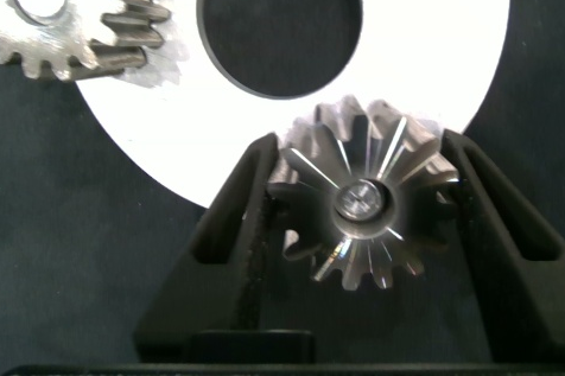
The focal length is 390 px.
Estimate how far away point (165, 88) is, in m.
0.12
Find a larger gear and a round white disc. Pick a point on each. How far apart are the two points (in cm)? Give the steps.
Larger gear: at (364, 203), depth ≈ 10.1 cm
Round white disc: at (436, 20), depth ≈ 11.4 cm
Difference across the image ≈ 5.7 cm
Depth difference = 11.4 − 10.1 = 1.3 cm
Straight-line distance = √(difference across the image² + depth difference²) = √(5.7² + 1.3²) = 5.8 cm
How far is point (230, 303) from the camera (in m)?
0.07
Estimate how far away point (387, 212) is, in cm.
10.1
